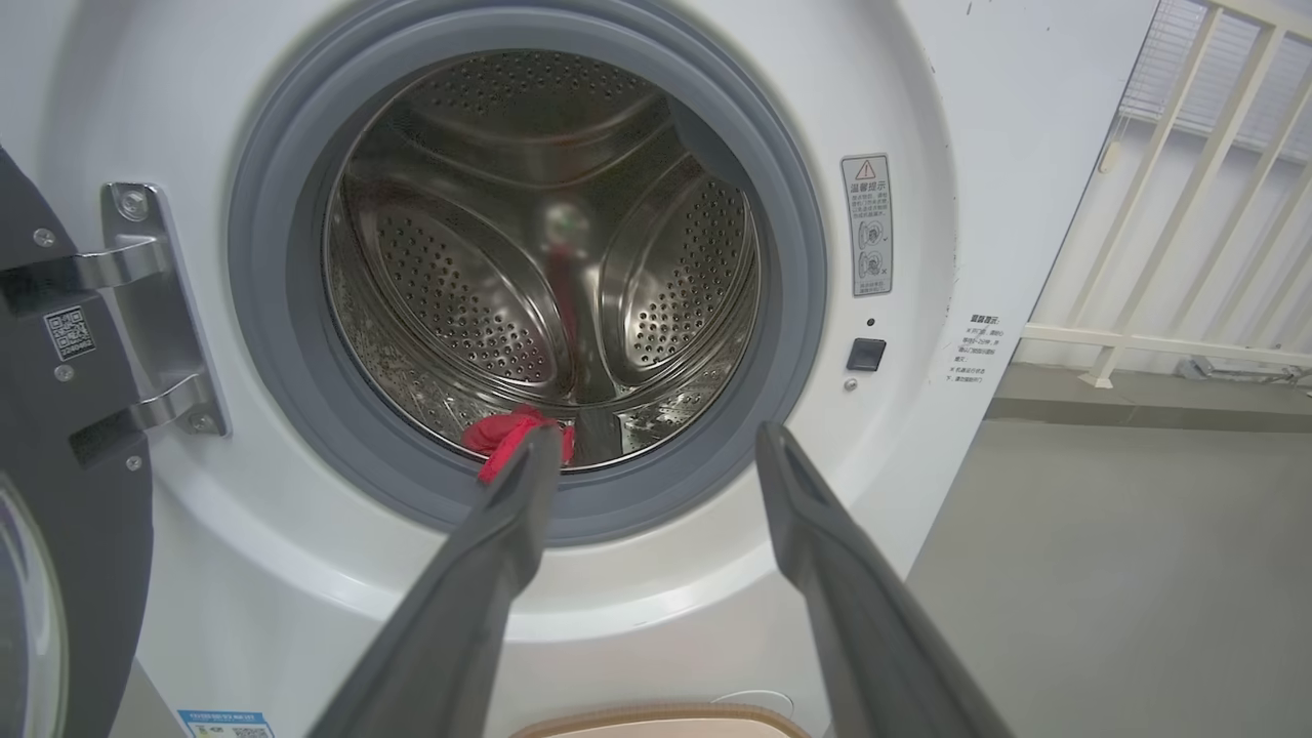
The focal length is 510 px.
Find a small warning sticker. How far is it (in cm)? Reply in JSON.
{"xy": [867, 186], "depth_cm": 27.1}
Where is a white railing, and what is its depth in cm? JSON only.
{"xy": [1191, 288], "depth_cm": 136.0}
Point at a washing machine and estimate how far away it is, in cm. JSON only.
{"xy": [677, 221], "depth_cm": 54.2}
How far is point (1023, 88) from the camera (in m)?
0.24
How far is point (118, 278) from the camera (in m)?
0.21
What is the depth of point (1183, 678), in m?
0.63
